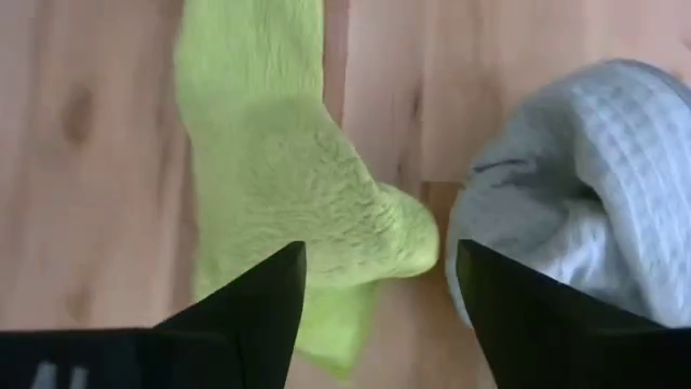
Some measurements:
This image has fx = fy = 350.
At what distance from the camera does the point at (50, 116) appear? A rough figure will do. About 199 millimetres
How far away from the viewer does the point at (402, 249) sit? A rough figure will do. About 167 millimetres
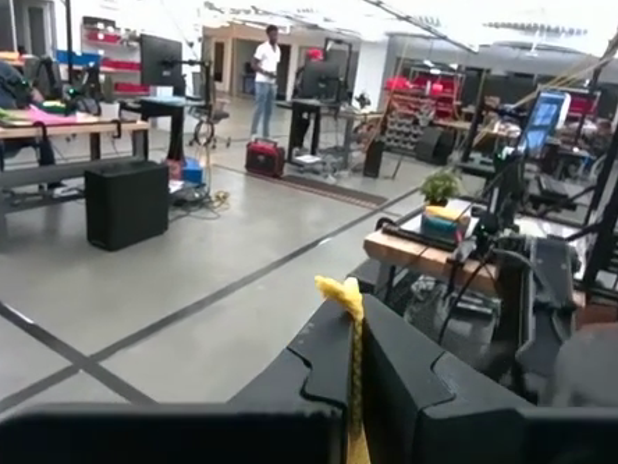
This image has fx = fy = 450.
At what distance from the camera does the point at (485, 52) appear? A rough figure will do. About 5176 millimetres
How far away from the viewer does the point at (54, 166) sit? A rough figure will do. About 3299 millimetres
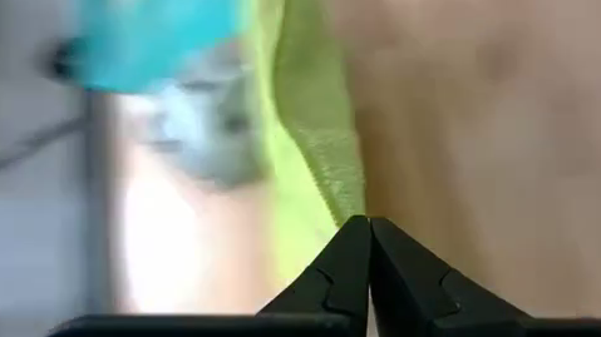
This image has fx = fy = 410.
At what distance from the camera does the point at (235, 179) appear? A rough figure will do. About 422 millimetres
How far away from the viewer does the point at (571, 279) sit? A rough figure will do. About 267 millimetres
